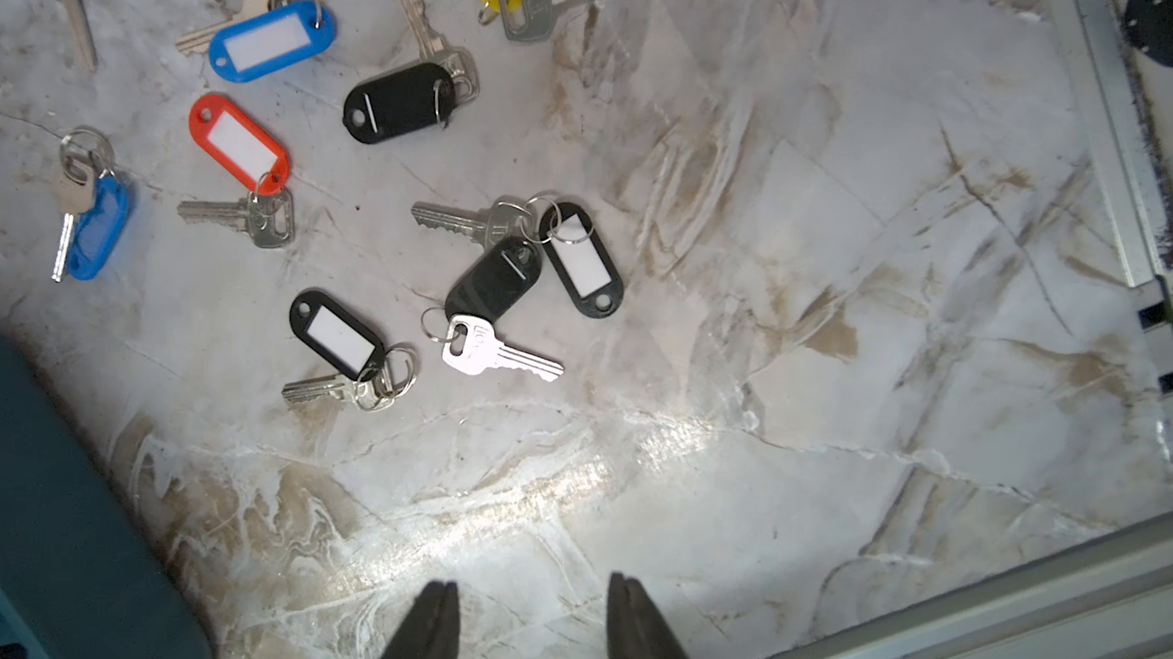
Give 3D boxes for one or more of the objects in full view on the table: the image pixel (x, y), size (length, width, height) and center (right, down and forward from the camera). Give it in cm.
1. blue key tag: [258, 47]; [4.5, 2.1, 1.8]; [-12.2, -10.5, 18.3] cm

